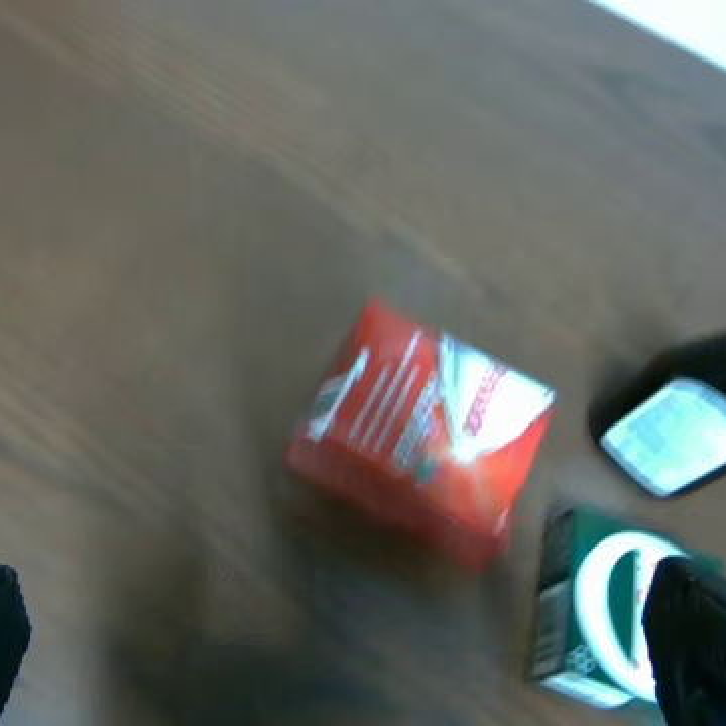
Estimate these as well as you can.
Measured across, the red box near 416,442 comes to 81 millimetres.
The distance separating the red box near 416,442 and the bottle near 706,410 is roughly 108 millimetres.
